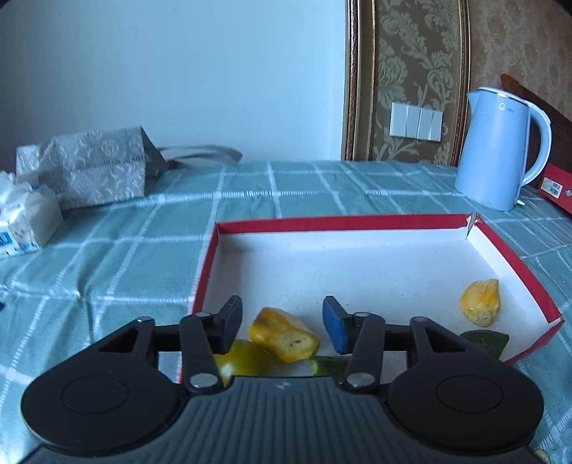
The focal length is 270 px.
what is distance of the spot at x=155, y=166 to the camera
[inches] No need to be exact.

17

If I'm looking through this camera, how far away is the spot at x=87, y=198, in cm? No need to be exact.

35

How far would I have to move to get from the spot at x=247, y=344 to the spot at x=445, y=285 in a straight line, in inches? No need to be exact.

8

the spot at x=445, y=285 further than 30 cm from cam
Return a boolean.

False

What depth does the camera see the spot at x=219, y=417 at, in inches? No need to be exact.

2

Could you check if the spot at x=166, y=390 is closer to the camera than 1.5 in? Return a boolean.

False

